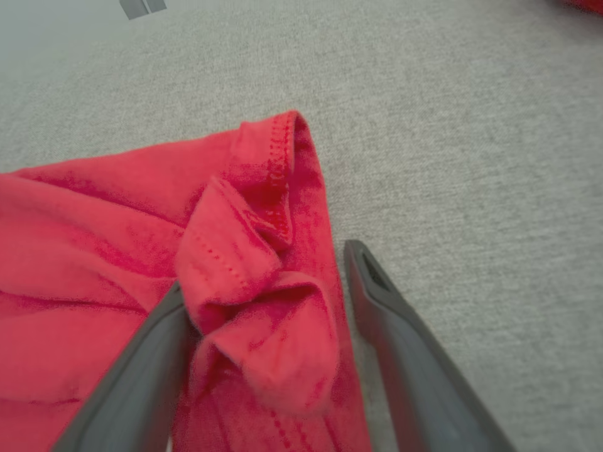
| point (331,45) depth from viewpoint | 165 mm. |
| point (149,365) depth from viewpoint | 63 mm. |
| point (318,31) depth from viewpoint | 177 mm. |
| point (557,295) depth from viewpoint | 89 mm. |
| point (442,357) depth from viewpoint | 69 mm. |
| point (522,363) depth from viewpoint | 82 mm. |
